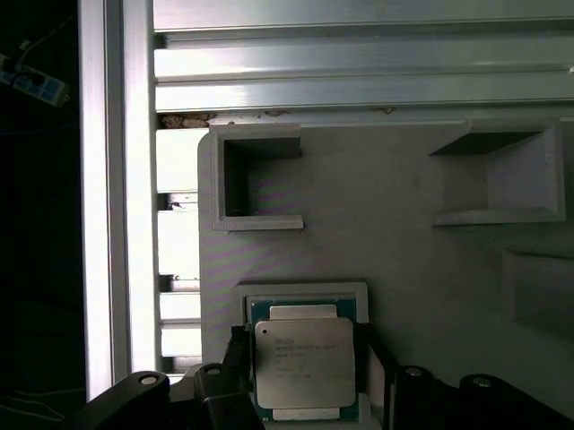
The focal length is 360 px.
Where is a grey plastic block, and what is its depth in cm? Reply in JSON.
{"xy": [539, 282], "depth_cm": 14.4}
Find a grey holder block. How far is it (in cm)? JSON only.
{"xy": [517, 184], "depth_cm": 14.4}
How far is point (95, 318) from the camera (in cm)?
17.2
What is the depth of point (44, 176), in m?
0.998
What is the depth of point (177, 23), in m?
0.175
